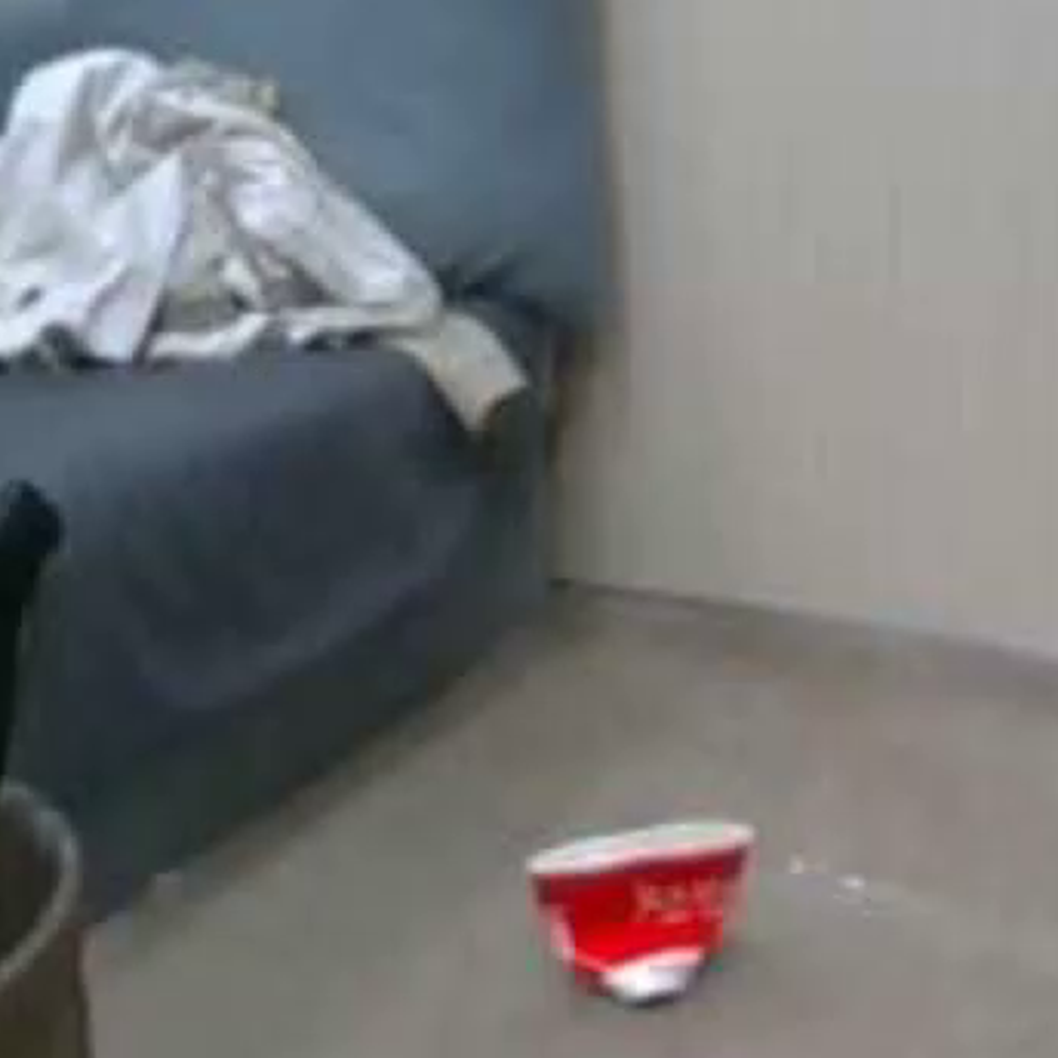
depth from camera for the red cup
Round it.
1.04 m
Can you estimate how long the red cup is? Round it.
0.13 m
